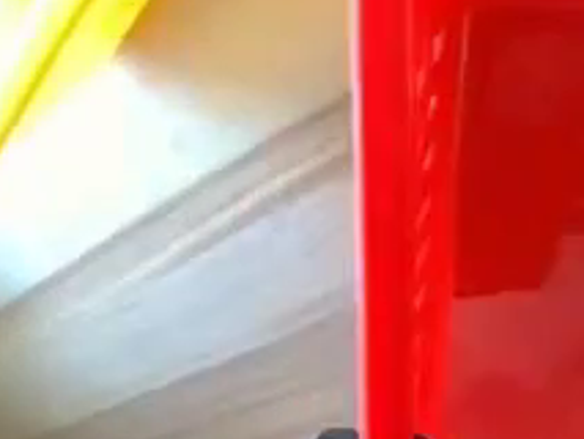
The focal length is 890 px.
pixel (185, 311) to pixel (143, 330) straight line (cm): 1.0
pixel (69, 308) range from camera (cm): 17.6
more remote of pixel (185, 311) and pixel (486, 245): pixel (185, 311)
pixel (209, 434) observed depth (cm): 17.4
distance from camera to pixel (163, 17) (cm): 15.5
